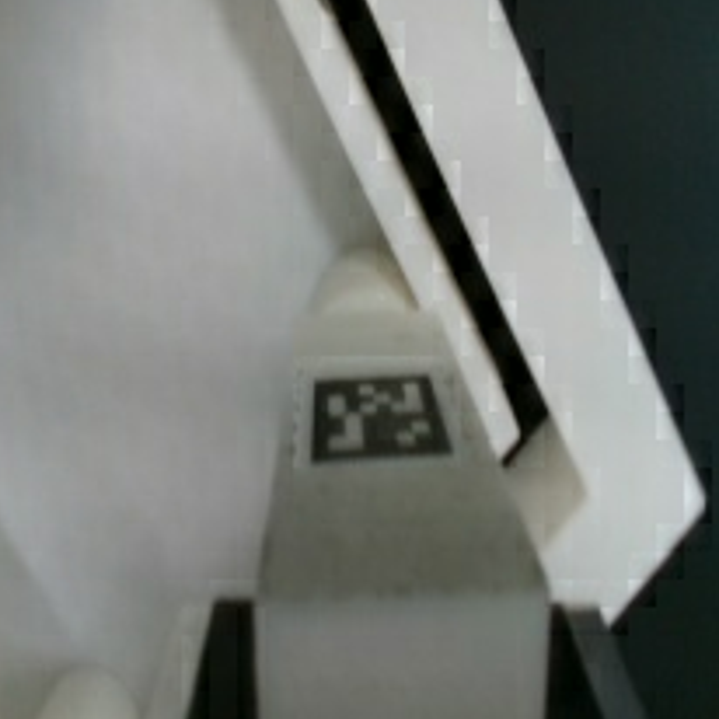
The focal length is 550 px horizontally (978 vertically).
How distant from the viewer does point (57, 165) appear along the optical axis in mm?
146

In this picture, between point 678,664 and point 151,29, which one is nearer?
point 151,29

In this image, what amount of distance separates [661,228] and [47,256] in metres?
0.164

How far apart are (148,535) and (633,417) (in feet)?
0.435

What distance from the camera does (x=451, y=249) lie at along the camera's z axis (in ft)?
0.474

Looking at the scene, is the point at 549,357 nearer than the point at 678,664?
Yes

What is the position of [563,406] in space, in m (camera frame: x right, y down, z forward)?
(0.046, 0.006, 0.125)

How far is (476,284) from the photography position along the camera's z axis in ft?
0.480

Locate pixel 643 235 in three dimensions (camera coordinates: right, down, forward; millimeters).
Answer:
(75, -18, 146)

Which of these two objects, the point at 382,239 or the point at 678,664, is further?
the point at 678,664

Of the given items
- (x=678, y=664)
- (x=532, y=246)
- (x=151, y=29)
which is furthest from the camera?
(x=678, y=664)

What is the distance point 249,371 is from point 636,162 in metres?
0.107

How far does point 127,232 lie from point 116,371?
2.3 centimetres

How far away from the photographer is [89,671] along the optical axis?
17.1cm

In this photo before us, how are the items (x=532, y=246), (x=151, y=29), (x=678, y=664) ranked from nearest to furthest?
(x=532, y=246) < (x=151, y=29) < (x=678, y=664)

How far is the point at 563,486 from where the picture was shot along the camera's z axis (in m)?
0.130

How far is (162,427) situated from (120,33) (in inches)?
2.39

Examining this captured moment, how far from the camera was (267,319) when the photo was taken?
5.97 inches

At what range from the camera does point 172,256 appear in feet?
0.490

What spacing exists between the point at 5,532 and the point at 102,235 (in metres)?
0.063

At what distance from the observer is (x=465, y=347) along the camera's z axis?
0.125 m

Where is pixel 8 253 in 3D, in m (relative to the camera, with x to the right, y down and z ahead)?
(-0.096, -0.016, 0.151)

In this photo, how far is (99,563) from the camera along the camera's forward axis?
167 millimetres
